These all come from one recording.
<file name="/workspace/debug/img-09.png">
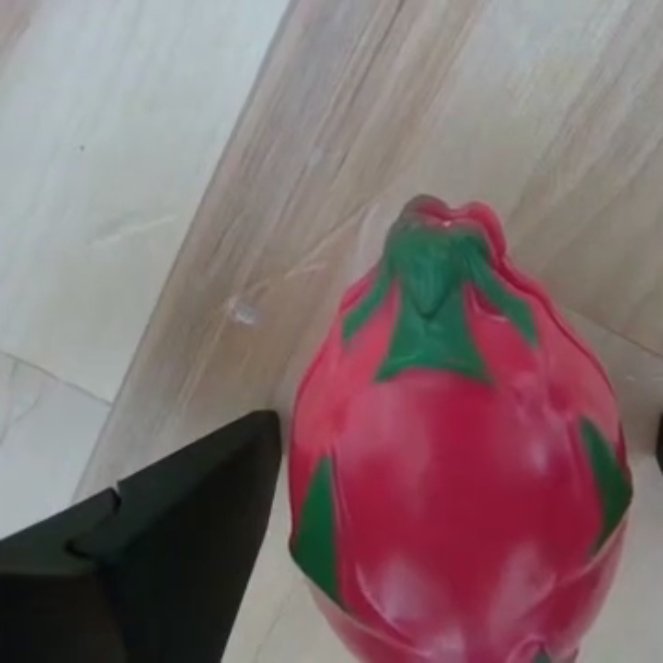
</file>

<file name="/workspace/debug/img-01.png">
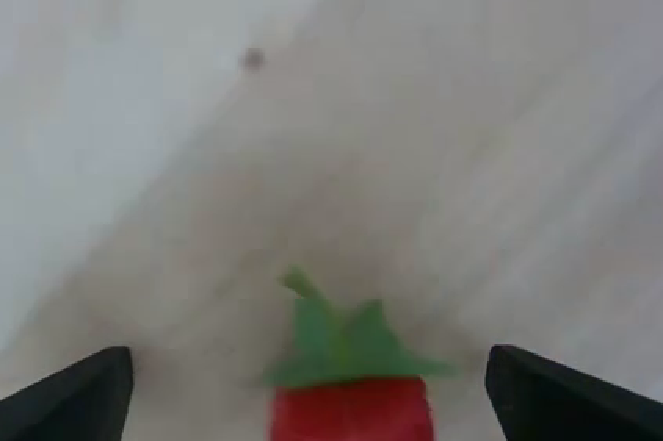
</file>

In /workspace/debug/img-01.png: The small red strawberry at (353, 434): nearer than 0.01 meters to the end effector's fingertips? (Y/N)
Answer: N
